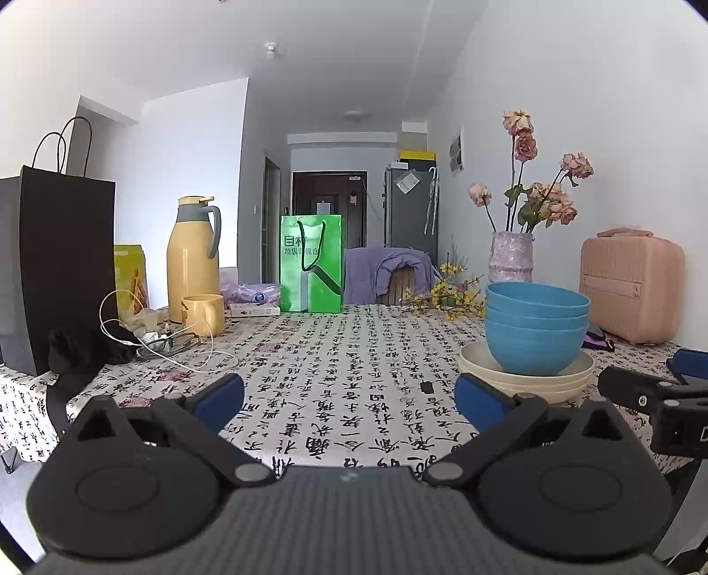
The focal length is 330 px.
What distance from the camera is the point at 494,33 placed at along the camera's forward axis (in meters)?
1.35

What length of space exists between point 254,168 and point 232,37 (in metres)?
1.54

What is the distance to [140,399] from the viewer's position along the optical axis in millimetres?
326

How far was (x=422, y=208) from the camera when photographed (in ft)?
10.87

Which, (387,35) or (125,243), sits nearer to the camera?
(387,35)

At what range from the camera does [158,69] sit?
222.6 centimetres

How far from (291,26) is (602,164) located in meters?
2.42

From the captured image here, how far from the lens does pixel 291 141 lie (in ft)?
14.99

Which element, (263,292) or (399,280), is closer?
(263,292)

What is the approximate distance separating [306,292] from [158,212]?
287.9cm

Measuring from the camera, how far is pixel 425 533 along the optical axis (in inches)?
1.67

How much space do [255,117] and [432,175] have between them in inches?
79.52

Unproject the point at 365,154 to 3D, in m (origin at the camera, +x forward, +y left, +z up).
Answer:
(4.888, -0.232, 2.210)

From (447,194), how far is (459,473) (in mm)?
3176

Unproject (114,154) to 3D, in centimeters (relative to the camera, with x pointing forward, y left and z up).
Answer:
(285.2, 273.7, 163.3)

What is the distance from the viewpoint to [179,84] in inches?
103.00

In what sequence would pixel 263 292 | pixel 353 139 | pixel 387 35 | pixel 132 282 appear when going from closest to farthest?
pixel 132 282 → pixel 263 292 → pixel 387 35 → pixel 353 139

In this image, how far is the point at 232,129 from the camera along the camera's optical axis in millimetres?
2804

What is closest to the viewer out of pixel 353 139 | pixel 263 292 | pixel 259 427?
pixel 259 427

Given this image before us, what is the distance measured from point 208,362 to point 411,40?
280.6 cm

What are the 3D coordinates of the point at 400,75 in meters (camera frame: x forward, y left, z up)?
(2.718, -0.494, 2.158)

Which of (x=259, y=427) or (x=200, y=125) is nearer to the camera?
(x=259, y=427)

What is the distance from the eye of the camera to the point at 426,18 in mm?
1707
